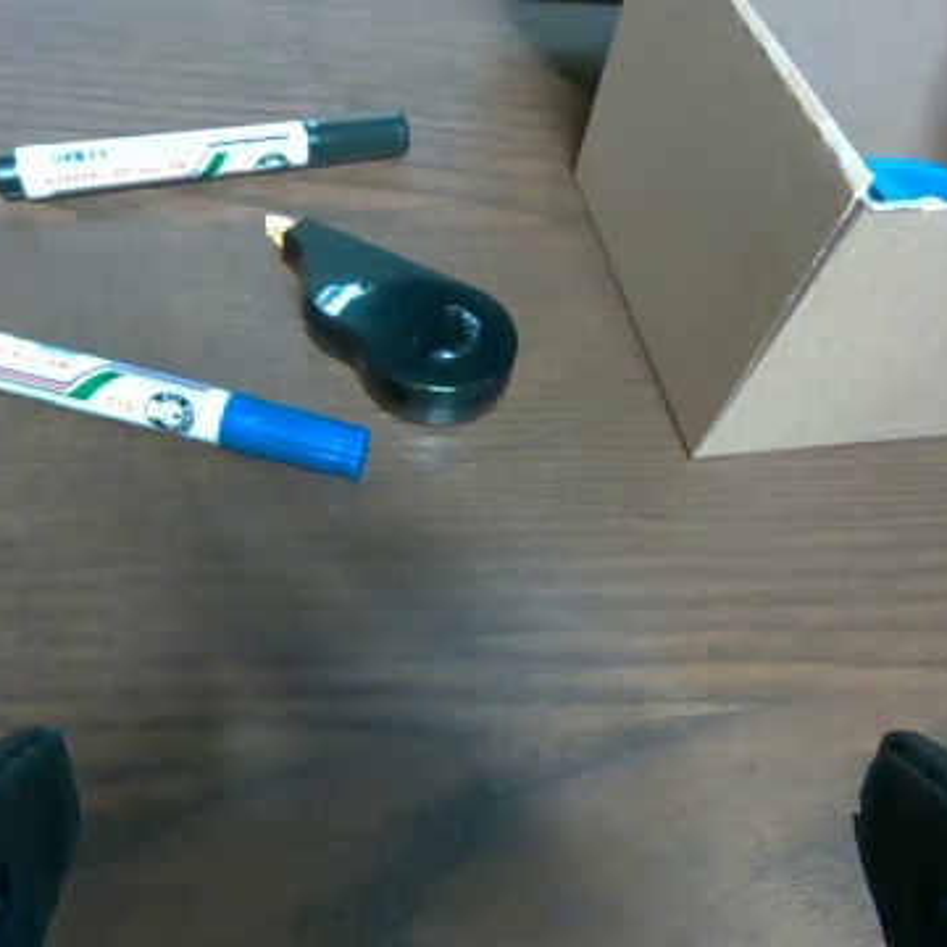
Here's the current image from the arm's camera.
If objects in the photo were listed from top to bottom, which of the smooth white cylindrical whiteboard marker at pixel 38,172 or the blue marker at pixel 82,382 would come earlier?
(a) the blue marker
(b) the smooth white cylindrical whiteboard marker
b

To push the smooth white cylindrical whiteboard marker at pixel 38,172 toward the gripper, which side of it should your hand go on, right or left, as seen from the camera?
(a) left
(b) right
a

